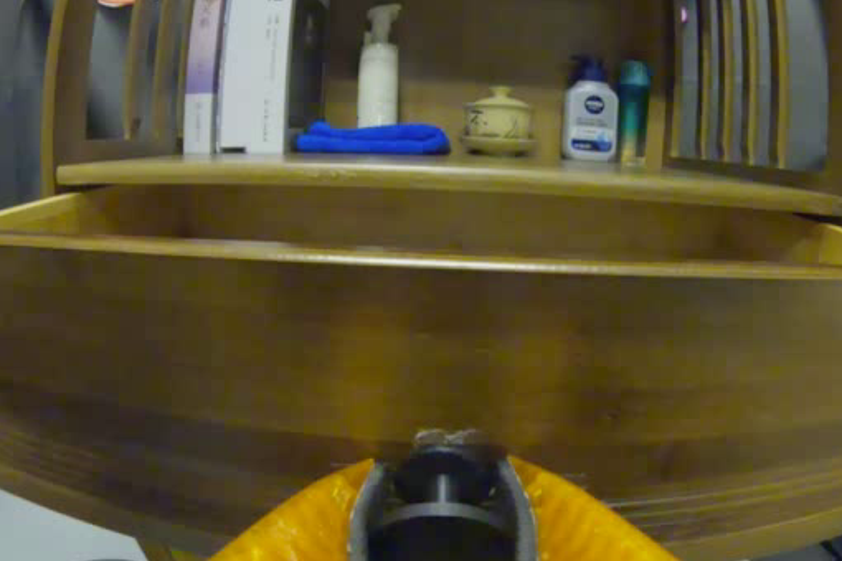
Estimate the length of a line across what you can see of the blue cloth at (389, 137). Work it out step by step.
Actual size ≈ 13.5 cm
Endpoints: (299, 136), (446, 139)
Size in pixels = √((446 - 299)² + (139 - 136)²) = 147 px
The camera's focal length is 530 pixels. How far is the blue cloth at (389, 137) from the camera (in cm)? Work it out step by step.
Depth = focal length · actual size / size in pixels = 530 · 13.5 / 147 = 48.7 cm
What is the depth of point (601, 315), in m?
0.134
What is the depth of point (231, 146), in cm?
45.3
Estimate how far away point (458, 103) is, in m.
0.604
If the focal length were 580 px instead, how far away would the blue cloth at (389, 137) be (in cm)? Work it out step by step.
Depth = focal length · actual size / size in pixels = 580 · 13.5 / 147 = 53.3 cm
